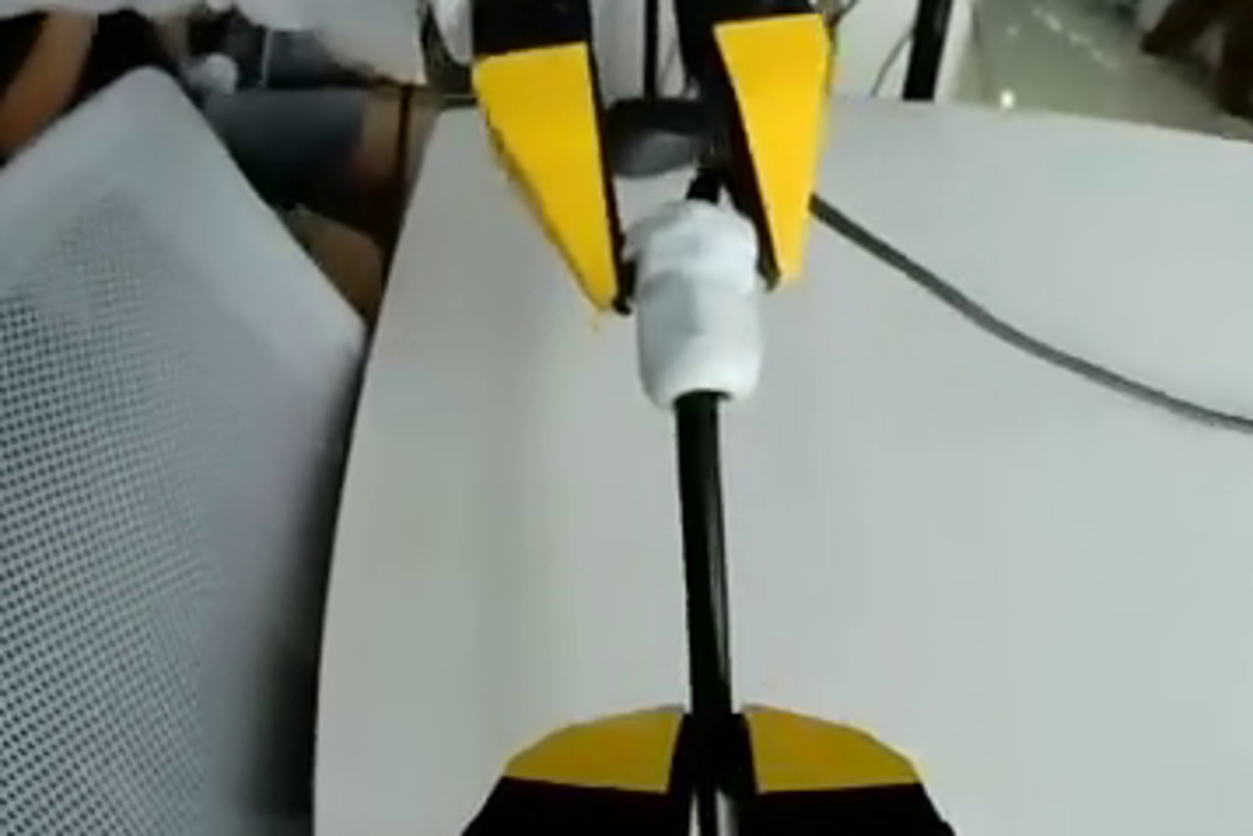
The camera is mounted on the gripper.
The width of the gland located at (691,320) is 21 millimetres.
